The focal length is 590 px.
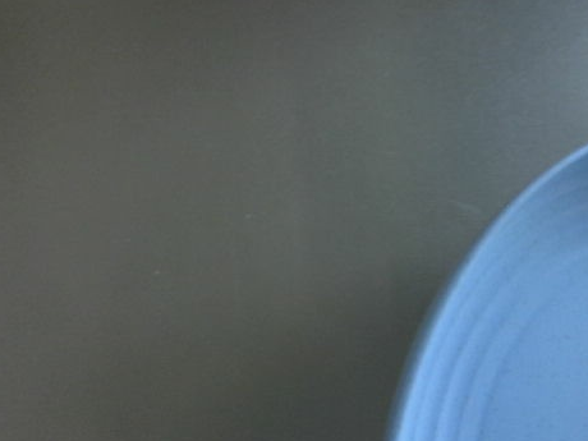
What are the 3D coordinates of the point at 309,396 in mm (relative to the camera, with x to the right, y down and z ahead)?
(6, 63, 214)

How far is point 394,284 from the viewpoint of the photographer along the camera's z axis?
22.0 centimetres

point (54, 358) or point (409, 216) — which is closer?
point (54, 358)

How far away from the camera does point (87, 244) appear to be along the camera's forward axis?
19.8 cm

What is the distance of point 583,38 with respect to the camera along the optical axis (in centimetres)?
23.9

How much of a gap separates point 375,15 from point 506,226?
0.095 metres

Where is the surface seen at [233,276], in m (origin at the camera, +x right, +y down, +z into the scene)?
(-0.021, 0.019, 0.207)

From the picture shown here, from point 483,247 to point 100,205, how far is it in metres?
0.123

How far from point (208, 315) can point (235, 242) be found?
0.087 feet

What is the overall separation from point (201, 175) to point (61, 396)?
0.277 ft

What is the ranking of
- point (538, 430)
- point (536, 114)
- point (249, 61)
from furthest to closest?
1. point (536, 114)
2. point (249, 61)
3. point (538, 430)

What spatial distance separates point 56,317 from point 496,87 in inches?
7.10

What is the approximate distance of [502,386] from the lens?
0.602 feet

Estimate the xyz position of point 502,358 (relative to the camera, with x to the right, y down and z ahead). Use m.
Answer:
(0.066, 0.043, 0.183)

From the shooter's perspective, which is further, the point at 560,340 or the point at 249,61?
the point at 249,61

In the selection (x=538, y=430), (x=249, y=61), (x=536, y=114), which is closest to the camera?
(x=538, y=430)

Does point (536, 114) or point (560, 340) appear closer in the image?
point (560, 340)

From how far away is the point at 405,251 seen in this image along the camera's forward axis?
0.221 m

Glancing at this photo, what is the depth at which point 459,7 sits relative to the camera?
226 mm

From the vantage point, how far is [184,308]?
0.204 metres

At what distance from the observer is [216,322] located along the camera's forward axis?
20.6 centimetres

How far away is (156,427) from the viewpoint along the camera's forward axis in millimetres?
203

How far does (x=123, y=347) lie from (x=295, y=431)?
67 mm
